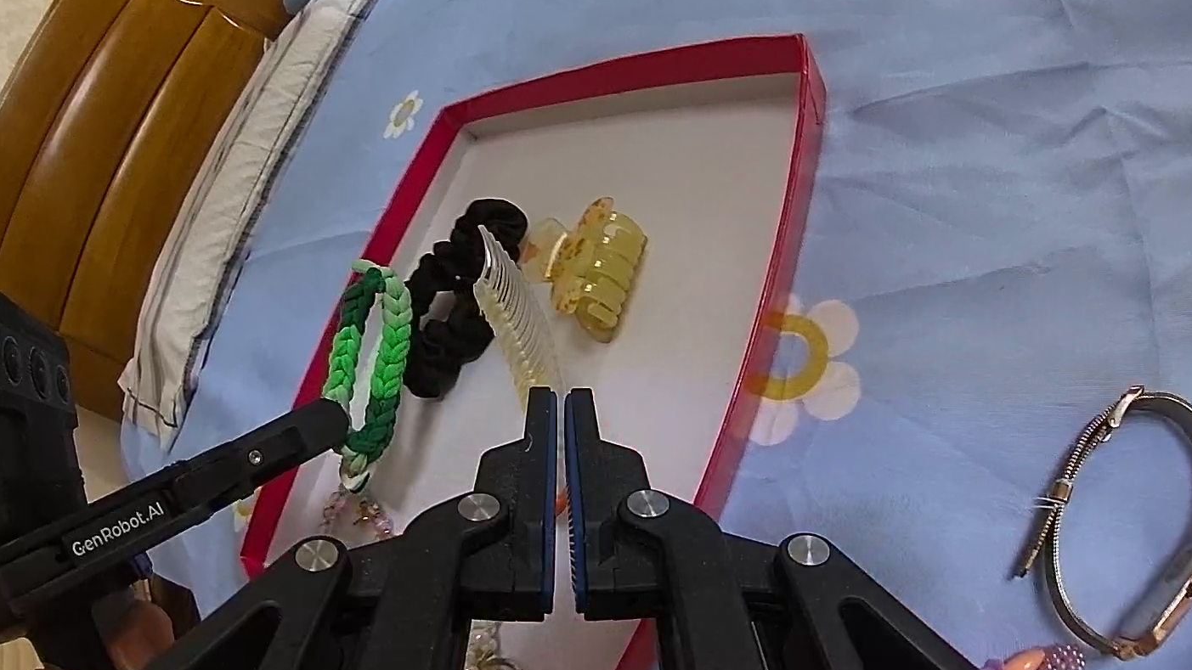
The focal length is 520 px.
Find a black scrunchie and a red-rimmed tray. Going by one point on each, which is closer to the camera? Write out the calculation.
Black scrunchie: at (449, 322), depth: about 21.1 cm
Red-rimmed tray: at (806, 160), depth: about 14.0 cm
Comparison: 14.0 < 21.1
Answer: red-rimmed tray
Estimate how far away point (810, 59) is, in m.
0.142
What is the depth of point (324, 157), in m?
0.475
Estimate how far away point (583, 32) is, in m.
0.274
